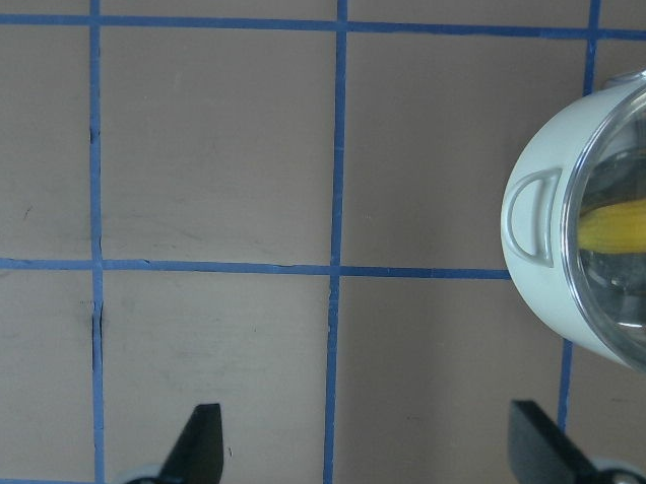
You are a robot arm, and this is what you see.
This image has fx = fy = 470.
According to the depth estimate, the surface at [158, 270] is 47.5 centimetres from the camera.
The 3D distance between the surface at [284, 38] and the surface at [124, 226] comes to 24.4 centimetres.
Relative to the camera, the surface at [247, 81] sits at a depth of 45.8 centimetres.
